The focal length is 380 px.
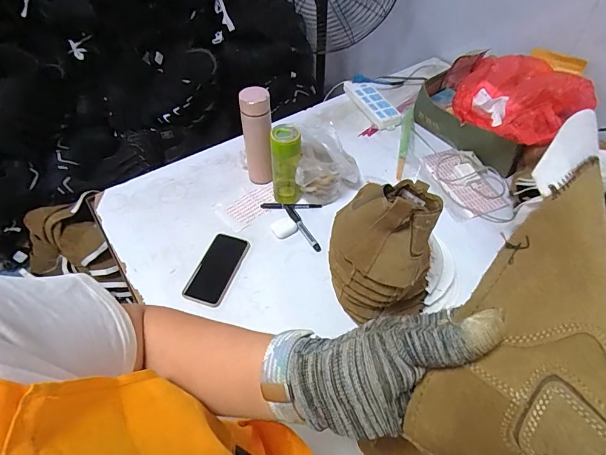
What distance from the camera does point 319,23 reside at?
149.0 cm

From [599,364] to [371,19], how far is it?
4.923 ft

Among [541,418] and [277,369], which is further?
[277,369]

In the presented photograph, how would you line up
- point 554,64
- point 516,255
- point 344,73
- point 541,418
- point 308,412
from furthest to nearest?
1. point 344,73
2. point 554,64
3. point 308,412
4. point 516,255
5. point 541,418

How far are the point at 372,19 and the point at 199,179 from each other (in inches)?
37.81

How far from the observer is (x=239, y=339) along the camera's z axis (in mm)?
308

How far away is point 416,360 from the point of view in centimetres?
22.6

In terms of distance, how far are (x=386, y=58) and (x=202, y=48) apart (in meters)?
0.885

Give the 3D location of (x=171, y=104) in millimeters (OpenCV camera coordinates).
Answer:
(-587, -550, 1687)

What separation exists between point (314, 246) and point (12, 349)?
65.0 centimetres

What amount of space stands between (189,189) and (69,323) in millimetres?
729

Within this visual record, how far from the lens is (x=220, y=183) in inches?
38.63

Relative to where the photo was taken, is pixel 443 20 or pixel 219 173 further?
pixel 443 20

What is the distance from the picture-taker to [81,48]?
1613mm

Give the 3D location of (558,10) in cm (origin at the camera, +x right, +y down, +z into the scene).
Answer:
(94.2, -80.1, 139.6)

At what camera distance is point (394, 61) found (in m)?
1.597

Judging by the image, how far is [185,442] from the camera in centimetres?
24.6

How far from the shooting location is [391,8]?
137.9 cm

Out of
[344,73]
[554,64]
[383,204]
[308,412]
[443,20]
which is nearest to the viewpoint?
[308,412]

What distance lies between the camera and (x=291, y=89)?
198.6 centimetres

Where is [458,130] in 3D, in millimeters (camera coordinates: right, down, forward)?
(432, -268, 1051)

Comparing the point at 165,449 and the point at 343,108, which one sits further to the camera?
the point at 343,108

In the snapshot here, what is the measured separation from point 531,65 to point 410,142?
1.215 ft
